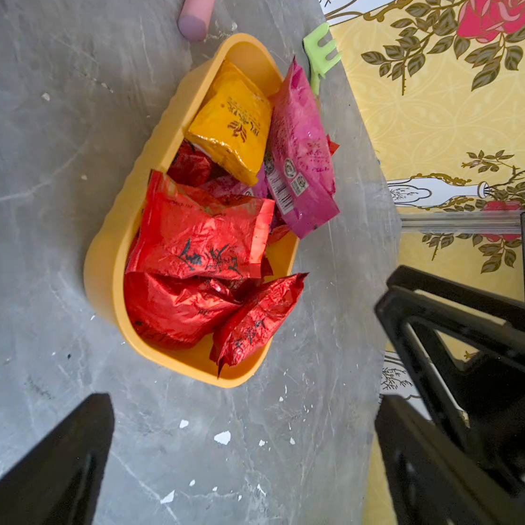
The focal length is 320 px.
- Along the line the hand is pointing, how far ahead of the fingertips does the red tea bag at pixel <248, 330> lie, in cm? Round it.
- 11 centimeters
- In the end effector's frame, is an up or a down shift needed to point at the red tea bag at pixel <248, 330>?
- down
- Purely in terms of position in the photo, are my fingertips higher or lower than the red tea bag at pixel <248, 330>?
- lower
